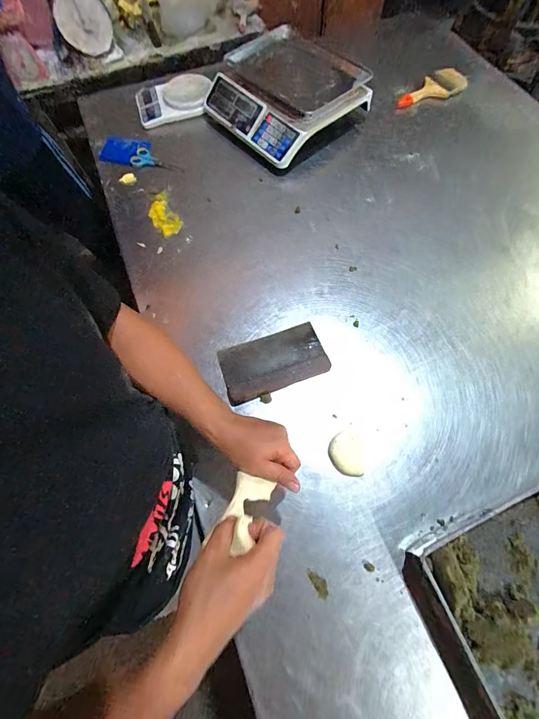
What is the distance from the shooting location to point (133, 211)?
81.7cm

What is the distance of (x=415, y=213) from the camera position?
2.529 feet

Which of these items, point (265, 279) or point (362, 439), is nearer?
point (362, 439)

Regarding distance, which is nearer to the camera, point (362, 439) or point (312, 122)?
point (362, 439)

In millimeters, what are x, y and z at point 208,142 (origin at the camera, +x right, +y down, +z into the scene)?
(-167, -599, 888)

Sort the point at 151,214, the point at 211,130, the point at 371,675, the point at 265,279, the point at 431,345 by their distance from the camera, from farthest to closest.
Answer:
the point at 211,130
the point at 151,214
the point at 265,279
the point at 431,345
the point at 371,675

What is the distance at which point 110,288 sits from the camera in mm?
735

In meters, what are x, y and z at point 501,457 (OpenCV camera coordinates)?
(0.394, 0.165, 0.572)

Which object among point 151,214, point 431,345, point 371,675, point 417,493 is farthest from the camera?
point 151,214

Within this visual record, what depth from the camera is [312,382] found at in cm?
62.7

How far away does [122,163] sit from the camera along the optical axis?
2.871ft

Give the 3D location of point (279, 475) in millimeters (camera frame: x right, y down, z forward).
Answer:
(13, 149, 443)

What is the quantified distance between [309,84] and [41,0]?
3.885 ft

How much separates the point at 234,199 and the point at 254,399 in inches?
19.91

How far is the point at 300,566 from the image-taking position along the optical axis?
0.523 metres

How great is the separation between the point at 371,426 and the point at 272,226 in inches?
19.62

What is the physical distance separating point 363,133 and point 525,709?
3.765 ft

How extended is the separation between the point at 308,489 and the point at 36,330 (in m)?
0.593

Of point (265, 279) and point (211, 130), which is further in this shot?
point (211, 130)

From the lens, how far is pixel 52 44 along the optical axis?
1225 millimetres

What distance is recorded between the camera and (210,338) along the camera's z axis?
671mm

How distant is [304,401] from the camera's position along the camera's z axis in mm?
613
